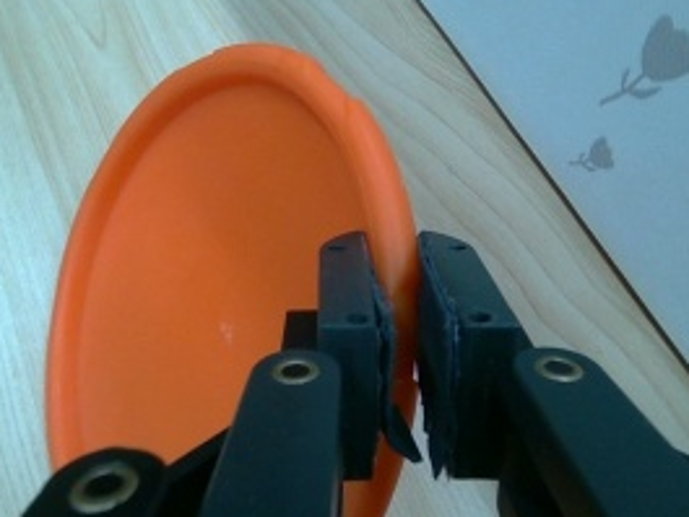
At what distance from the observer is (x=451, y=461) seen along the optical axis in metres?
0.081

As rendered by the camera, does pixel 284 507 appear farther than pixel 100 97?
No

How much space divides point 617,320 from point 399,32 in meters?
0.164

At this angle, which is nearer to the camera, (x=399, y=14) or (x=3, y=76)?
(x=3, y=76)

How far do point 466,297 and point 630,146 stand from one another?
13.3 cm

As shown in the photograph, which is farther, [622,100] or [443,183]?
[443,183]

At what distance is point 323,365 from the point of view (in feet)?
0.243

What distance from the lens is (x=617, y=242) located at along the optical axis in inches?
8.17

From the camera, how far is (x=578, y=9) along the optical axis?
18.3cm

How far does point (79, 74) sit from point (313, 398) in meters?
0.238

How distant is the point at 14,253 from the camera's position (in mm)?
212

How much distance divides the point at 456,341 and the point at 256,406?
0.029m

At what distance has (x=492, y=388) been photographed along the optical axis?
78 millimetres

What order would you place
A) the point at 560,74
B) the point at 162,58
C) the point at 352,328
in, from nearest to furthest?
the point at 352,328
the point at 560,74
the point at 162,58

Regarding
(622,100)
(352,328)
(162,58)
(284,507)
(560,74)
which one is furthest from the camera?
(162,58)

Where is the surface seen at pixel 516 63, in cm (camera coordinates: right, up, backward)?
(6.9, 7.8, -22.3)

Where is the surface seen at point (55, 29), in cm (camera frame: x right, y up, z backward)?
(-13.6, 10.8, -26.2)

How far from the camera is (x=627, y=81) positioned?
0.577 feet

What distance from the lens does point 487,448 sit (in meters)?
0.079

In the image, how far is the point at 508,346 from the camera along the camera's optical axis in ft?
0.253

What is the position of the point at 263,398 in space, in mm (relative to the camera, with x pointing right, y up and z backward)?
(-10, -17, -67)

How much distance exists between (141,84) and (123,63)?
0.62 inches

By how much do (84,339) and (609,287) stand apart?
19.3 cm
